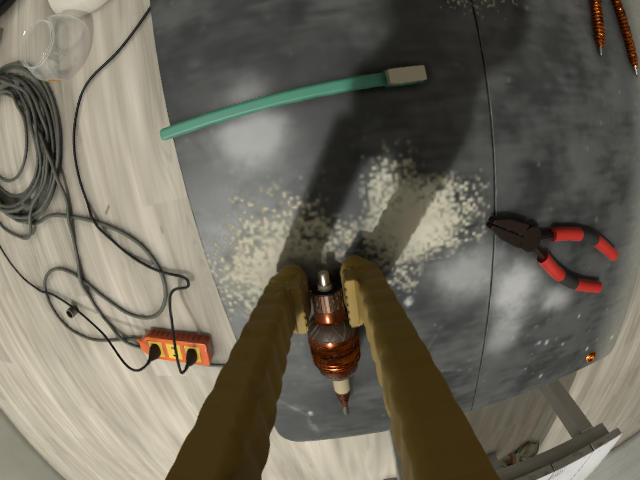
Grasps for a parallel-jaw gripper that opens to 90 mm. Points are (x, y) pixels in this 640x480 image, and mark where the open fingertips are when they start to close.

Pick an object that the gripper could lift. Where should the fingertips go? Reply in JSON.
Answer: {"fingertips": [[559, 248], [569, 213]]}

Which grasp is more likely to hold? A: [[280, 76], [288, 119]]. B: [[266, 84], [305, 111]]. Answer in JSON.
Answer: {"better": "A", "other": "slips"}

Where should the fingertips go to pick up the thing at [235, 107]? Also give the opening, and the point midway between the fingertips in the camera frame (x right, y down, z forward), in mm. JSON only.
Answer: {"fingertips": [[280, 74], [291, 120]], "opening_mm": 32, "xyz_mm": [-22, -93, 194]}

